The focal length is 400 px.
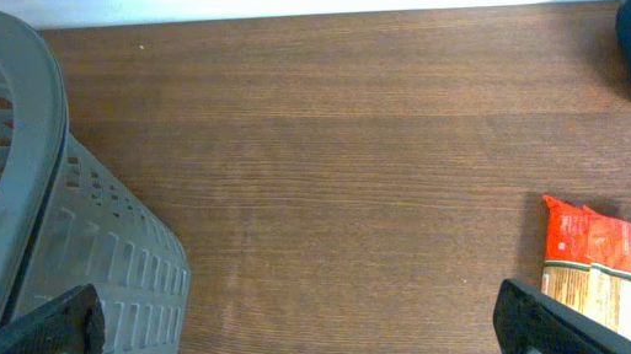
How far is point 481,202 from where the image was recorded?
15.91 inches

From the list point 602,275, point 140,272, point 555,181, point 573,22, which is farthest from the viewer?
point 573,22

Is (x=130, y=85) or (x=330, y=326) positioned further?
(x=130, y=85)

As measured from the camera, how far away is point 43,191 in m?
0.143

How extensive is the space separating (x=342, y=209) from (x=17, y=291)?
30.9 cm

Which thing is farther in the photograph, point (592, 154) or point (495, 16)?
point (495, 16)

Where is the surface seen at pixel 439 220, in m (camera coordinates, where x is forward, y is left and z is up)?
(0.401, -0.123, -0.043)

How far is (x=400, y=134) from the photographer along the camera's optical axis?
437 mm

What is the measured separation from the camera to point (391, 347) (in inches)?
14.39

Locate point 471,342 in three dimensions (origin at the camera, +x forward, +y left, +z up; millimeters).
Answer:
(361, -138, -146)

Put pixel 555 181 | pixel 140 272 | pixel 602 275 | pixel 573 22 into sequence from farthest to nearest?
pixel 573 22, pixel 555 181, pixel 602 275, pixel 140 272

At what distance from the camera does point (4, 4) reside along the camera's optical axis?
508mm

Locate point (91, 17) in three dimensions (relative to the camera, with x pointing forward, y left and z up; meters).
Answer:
(0.526, 0.307, 0.219)

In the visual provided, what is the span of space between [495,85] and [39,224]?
44.6 centimetres

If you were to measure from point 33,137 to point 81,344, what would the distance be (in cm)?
9.7

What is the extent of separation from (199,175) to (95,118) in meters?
0.164

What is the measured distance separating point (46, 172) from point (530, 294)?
0.521 ft

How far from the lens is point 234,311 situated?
0.387m

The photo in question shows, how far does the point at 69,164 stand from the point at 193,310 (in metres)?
0.246

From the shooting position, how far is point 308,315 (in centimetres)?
38.1

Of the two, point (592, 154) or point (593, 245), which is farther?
point (592, 154)

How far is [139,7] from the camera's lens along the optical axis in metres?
0.509

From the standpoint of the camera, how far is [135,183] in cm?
44.4
